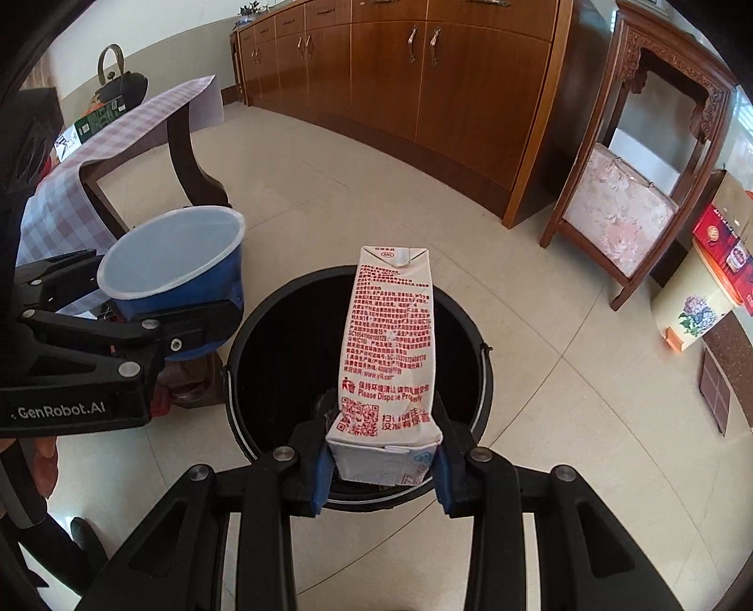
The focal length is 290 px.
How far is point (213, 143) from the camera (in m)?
1.211
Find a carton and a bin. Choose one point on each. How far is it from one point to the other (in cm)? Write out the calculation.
Carton: at (388, 357), depth ≈ 10.1 cm
Bin: at (294, 352), depth ≈ 34.4 cm
Gap in the image plane ≈ 11.1 cm
Depth gap = 34.4 - 10.1 = 24.3 cm
Straight-line distance = sqrt(gap in the image plane^2 + depth gap^2) = sqrt(11.1^2 + 24.3^2) = 26.7 cm
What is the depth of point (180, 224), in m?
0.135
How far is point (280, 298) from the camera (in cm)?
28.4
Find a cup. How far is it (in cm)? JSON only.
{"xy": [172, 263], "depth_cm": 14.2}
